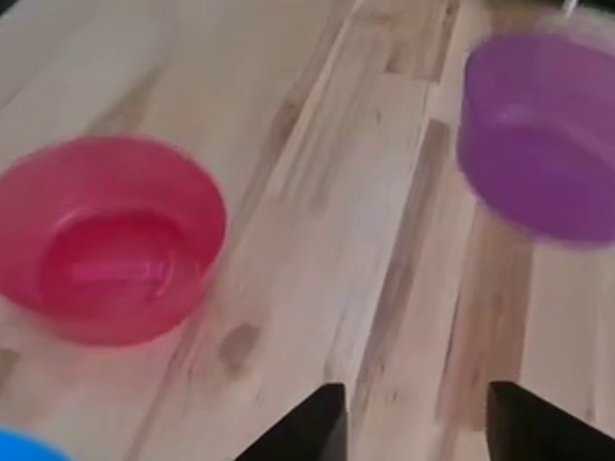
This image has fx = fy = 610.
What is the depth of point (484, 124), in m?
0.28
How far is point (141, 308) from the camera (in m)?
0.32
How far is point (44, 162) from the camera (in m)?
0.32
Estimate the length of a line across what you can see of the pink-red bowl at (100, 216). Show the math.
True size ≈ 11.6 cm
Edge pixels: (11, 167), (201, 301)
Apparent size = √((201 - 11)² + (301 - 167)²) = 232 px
